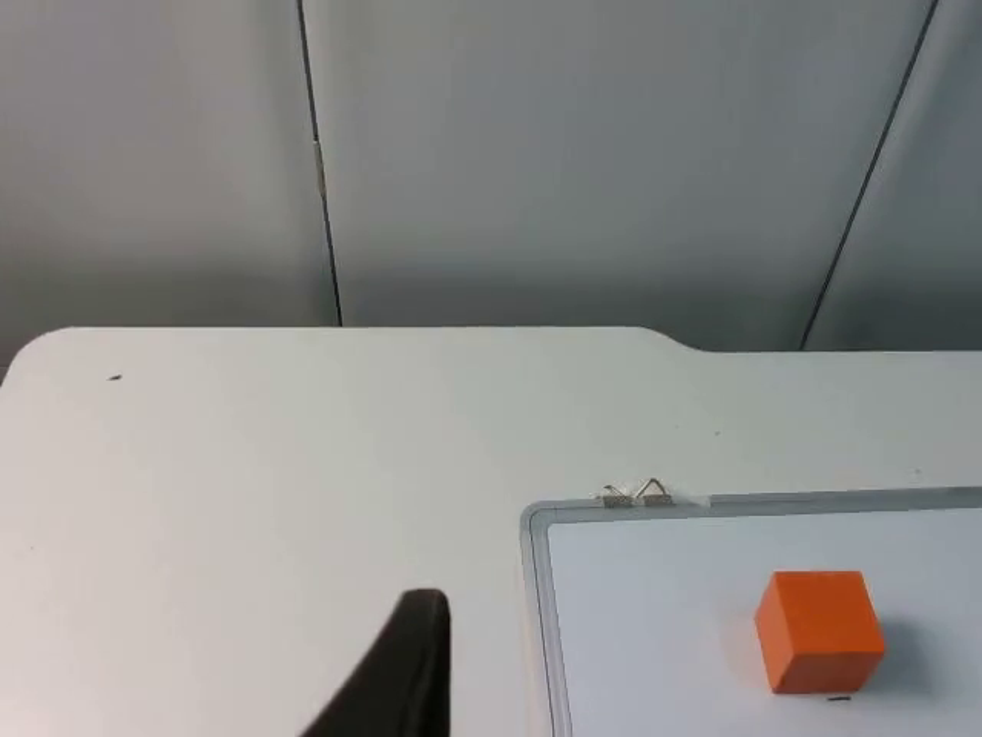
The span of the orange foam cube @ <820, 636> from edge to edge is 6.9 centimeters.
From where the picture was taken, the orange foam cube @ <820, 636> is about 49.7 centimeters away.
